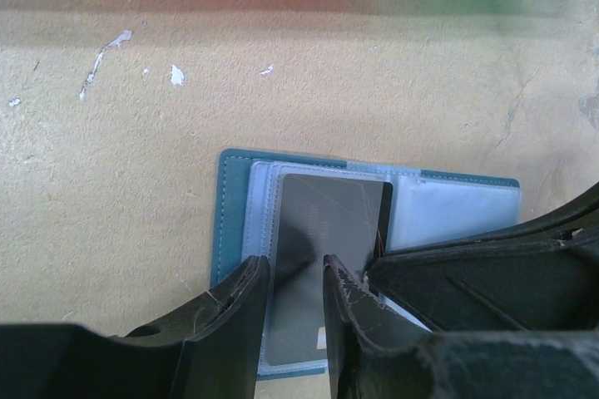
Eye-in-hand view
Prompt: Could you estimate how far the card is from the fingertips of the gripper in inches? Reply in plain English.
Response: 1.1 in away.

